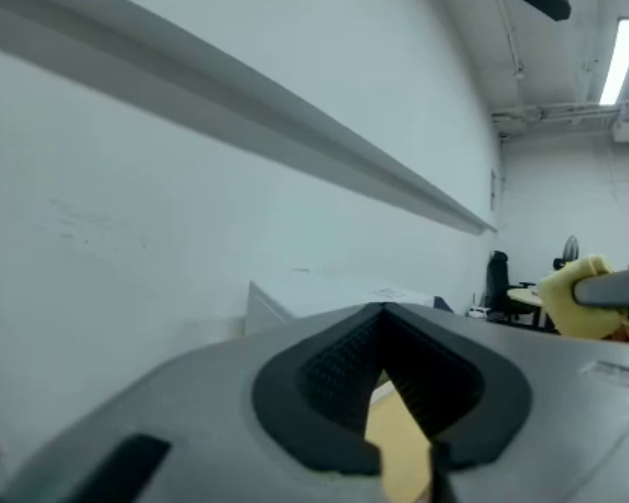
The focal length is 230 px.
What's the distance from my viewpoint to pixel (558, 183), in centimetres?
about 203.0 cm
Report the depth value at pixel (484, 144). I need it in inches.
about 72.8 in
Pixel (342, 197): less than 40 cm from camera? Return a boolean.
false
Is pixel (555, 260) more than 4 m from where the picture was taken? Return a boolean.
false
